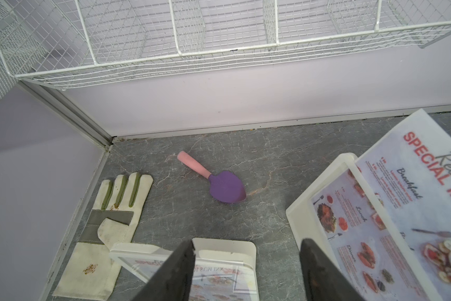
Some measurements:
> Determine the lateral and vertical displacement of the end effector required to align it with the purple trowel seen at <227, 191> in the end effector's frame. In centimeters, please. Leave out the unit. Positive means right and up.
(-4, -19)
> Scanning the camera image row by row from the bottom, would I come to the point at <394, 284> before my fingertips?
yes
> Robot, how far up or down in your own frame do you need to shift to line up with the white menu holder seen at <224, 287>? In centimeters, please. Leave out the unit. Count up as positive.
-16
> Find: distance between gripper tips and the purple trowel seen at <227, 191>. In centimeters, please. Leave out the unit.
34
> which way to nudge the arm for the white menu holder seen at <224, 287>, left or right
left
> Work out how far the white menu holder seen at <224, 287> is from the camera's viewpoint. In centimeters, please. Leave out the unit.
23
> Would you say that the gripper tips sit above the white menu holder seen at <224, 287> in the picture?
yes
